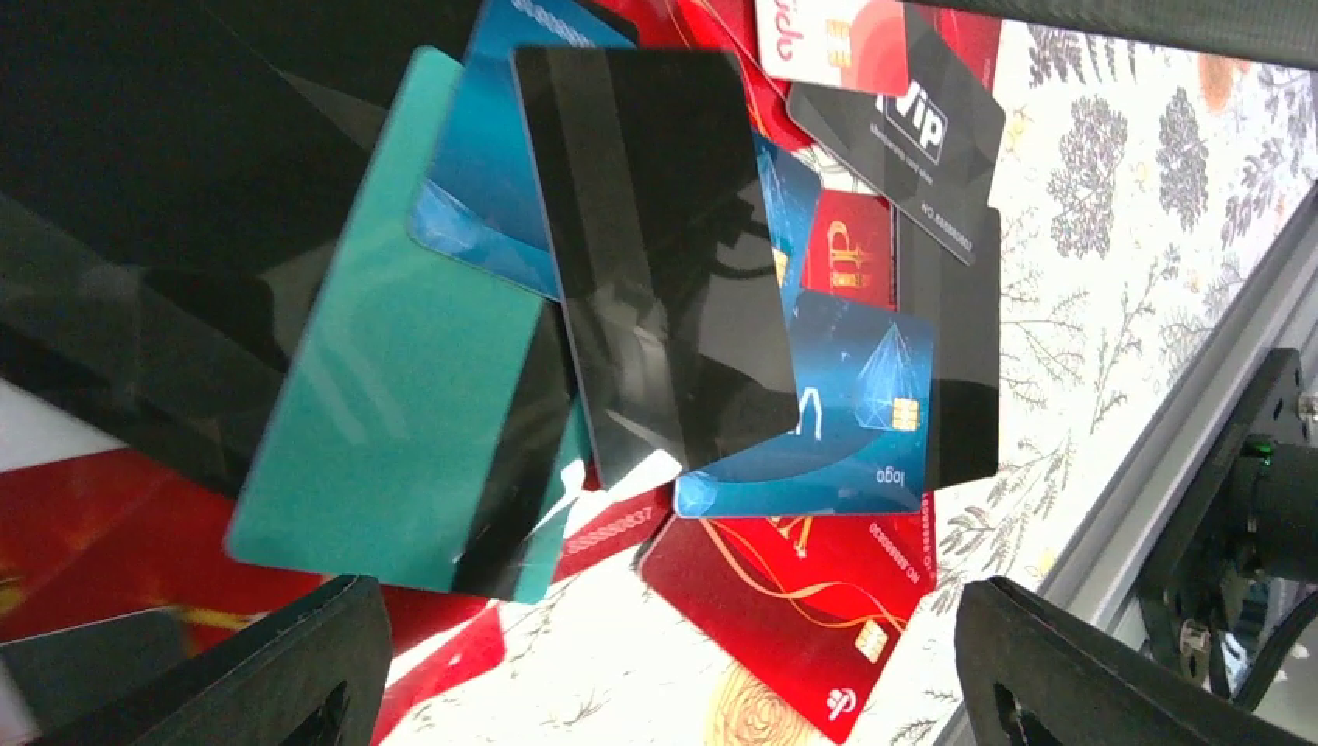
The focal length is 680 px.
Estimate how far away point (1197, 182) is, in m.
0.305
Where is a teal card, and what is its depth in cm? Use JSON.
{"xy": [414, 485], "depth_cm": 11.2}
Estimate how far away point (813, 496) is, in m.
0.162
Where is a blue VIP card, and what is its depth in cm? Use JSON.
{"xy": [840, 467], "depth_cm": 16.6}
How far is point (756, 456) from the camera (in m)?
0.152
